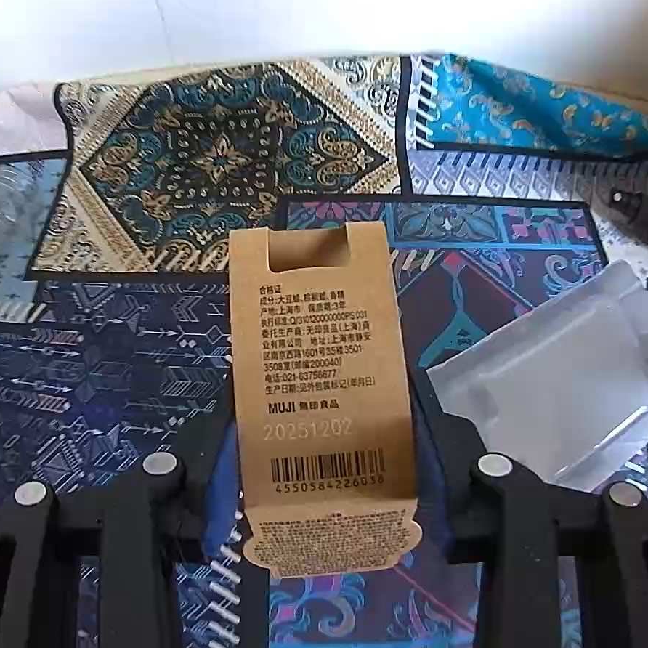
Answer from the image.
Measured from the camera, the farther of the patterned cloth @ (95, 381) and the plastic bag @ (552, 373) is the patterned cloth.
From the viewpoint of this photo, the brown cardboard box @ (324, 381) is 4 inches away.
